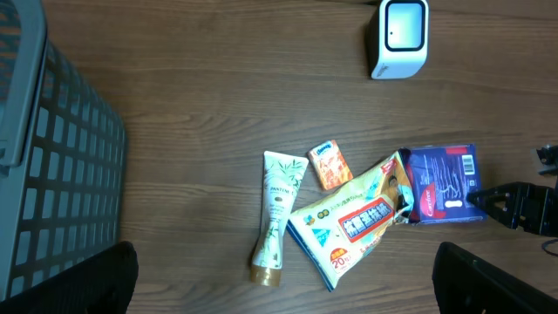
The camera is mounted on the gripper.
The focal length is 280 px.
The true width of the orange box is 2 inches.
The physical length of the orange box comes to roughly 3 inches.
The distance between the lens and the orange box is 19 inches.
